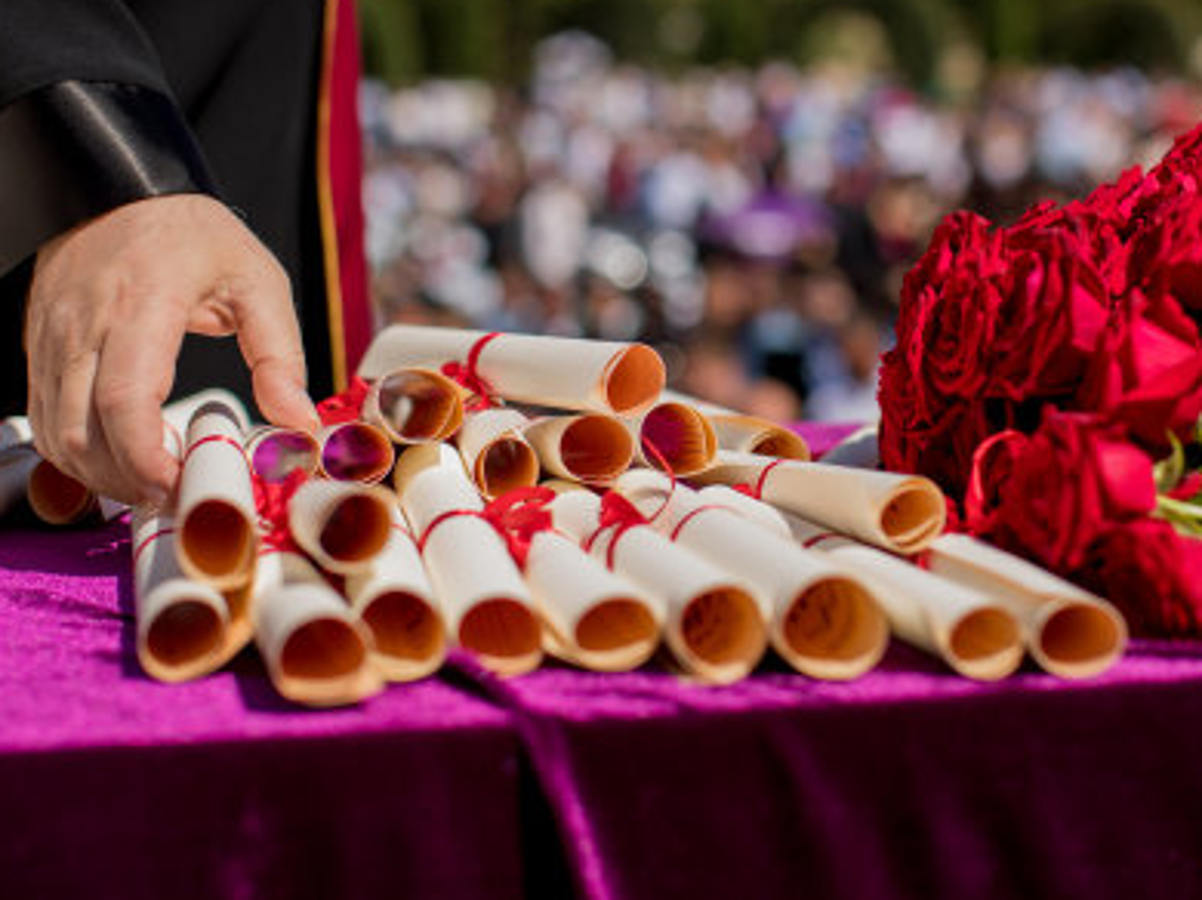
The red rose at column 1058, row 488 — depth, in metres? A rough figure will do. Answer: 1.30 metres or so.
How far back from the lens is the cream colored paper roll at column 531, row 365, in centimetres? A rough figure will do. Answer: I'd estimate 146 centimetres.
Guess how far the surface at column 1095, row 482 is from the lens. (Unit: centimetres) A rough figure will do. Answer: It's about 129 centimetres away.
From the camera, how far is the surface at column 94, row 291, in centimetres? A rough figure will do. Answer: Its depth is about 131 centimetres.
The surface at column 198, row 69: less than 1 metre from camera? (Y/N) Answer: N
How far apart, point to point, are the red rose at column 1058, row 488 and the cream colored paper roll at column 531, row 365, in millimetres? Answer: Best guess: 319 millimetres.
